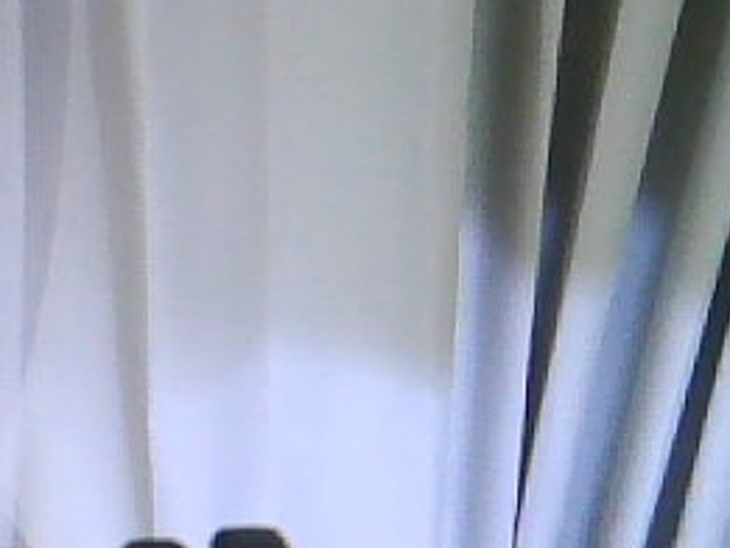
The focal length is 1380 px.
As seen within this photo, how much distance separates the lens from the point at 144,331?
0.974m

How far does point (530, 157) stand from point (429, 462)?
0.250 metres

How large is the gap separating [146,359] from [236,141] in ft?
0.552

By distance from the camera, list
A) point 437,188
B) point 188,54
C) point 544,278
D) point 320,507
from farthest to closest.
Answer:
point 544,278
point 320,507
point 437,188
point 188,54

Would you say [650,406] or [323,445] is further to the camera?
[650,406]

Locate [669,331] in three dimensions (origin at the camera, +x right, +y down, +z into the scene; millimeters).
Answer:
(254, 49, 1212)

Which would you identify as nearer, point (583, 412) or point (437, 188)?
point (437, 188)

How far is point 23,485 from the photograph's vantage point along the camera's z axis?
1.041m

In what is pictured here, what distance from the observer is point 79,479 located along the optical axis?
103.7 cm

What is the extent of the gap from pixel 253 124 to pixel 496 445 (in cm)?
41.4

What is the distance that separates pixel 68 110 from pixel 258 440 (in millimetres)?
291

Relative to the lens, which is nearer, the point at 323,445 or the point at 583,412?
the point at 323,445

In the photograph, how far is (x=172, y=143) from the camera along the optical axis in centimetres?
93.2

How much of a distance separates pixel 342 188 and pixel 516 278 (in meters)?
0.220

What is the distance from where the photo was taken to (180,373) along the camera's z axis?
3.274ft

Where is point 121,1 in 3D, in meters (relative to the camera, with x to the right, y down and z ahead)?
(-0.157, -0.177, 0.888)

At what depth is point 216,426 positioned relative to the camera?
103.4 cm

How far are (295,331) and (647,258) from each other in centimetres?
34.3

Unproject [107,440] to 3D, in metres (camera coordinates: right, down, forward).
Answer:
(-0.193, 0.126, 1.031)

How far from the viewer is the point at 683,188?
1164 mm

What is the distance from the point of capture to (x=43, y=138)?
0.982 m

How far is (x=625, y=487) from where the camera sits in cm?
129.7

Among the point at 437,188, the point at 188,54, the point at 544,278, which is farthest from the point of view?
the point at 544,278
